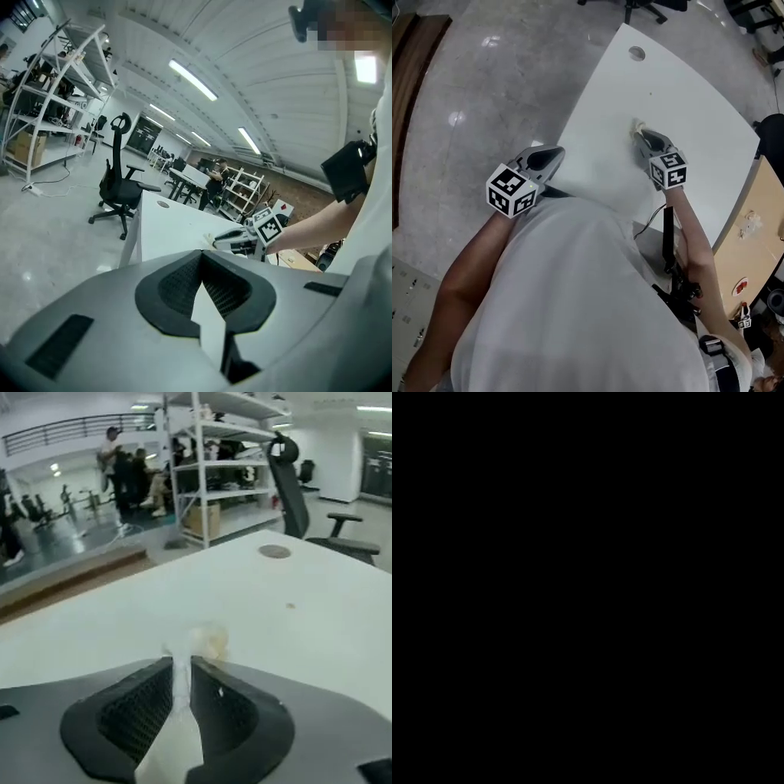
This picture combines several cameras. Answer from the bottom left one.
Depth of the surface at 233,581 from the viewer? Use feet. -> Depth: 0.8 feet.
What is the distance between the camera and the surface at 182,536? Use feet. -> Maybe 8.4 feet.
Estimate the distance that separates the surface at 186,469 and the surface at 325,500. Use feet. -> Close to 18.1 feet.
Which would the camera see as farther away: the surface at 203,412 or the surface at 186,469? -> My answer is the surface at 186,469.
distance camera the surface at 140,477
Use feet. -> It's about 9.1 feet away.
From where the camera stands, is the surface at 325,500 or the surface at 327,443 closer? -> That would be the surface at 327,443.
